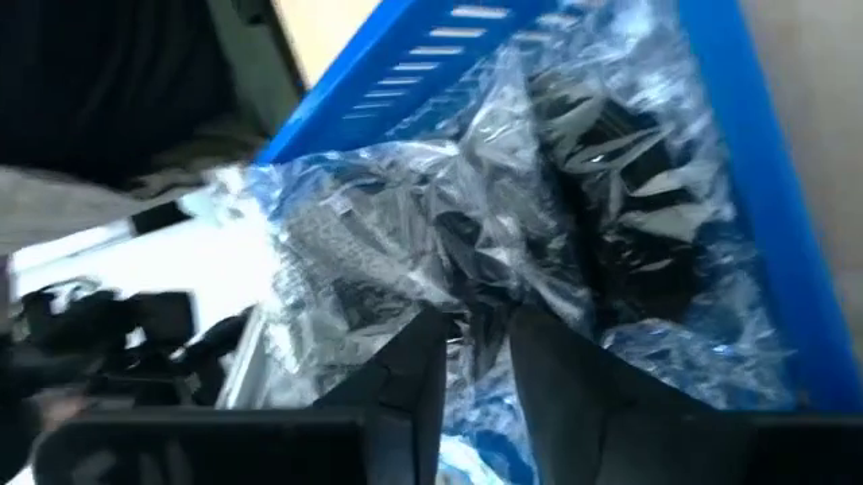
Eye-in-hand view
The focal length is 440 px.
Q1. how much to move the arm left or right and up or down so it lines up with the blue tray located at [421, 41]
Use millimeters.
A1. 13 millimeters left, then 64 millimeters up

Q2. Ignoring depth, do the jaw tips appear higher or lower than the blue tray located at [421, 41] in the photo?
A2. Lower

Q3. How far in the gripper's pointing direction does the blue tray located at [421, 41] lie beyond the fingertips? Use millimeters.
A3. Roughly 9 millimeters

